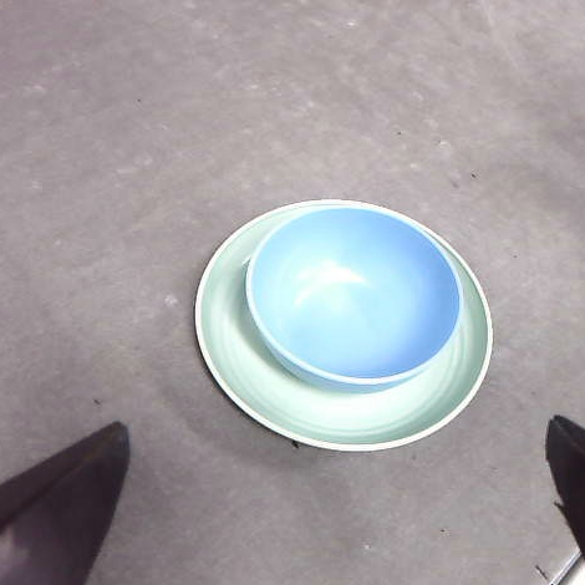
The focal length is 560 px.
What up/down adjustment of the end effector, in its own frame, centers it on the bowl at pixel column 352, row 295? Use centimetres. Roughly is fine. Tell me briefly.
Go 7cm down.
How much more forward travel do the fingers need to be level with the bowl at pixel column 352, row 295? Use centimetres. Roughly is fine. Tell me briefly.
About 28cm.
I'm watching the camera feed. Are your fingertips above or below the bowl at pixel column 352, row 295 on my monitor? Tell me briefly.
The fingertips appear below the bowl at pixel column 352, row 295 in the image.
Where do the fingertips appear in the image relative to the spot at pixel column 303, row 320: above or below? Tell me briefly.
In the image, the fingertips are below the spot at pixel column 303, row 320.
